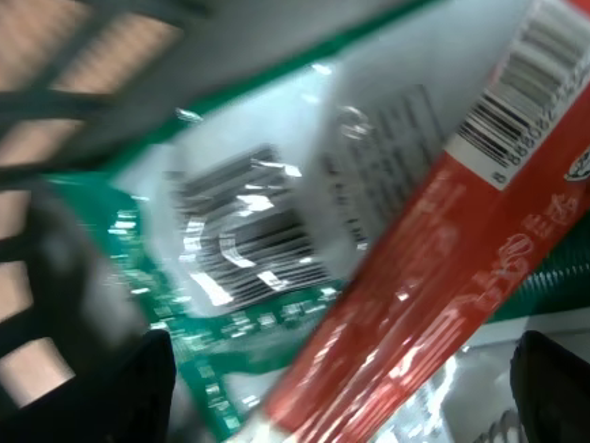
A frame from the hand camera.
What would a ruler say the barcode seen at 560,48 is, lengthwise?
33 mm
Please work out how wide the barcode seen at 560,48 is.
14 mm
